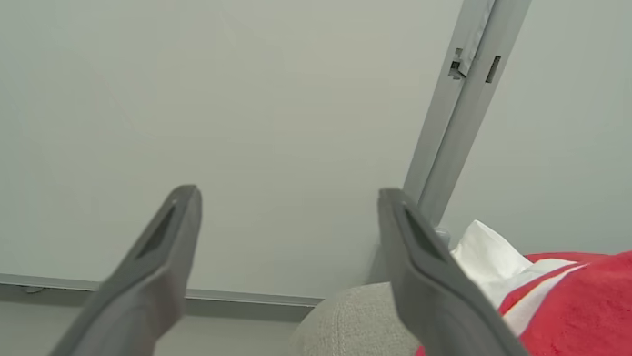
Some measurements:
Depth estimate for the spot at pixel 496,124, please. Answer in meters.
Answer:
about 0.623 m
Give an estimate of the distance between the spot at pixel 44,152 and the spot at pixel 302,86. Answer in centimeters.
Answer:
about 34.9 cm
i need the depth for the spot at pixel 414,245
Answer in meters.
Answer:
about 0.090 m
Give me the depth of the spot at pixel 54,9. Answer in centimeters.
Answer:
about 46.8 cm
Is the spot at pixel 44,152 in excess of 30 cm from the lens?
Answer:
yes
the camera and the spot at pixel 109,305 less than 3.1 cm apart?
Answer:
no
